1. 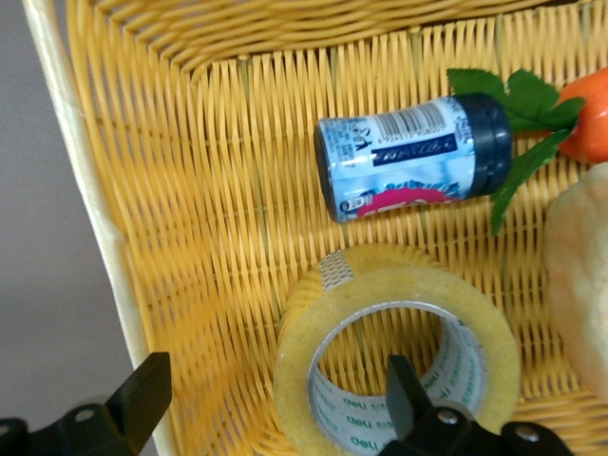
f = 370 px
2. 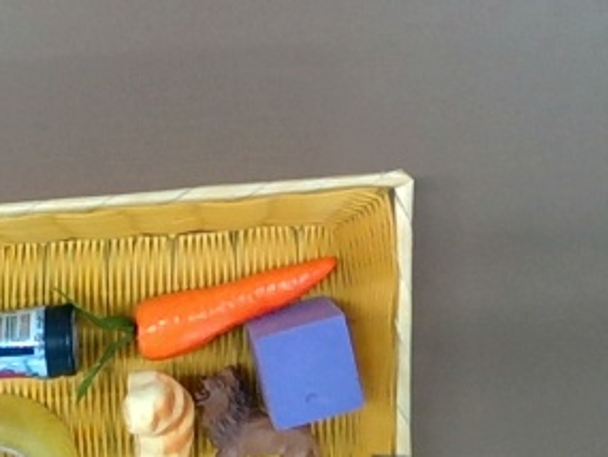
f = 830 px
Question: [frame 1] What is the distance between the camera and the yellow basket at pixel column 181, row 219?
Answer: 182 mm

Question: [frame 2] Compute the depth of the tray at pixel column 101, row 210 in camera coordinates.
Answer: 491 mm

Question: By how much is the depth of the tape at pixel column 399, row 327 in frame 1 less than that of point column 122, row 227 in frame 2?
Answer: 318 mm

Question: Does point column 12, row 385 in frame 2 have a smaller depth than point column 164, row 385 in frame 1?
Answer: nope

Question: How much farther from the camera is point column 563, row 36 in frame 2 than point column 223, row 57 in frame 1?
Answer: 400 mm

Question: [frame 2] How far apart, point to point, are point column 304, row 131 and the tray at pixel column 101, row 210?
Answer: 151 mm

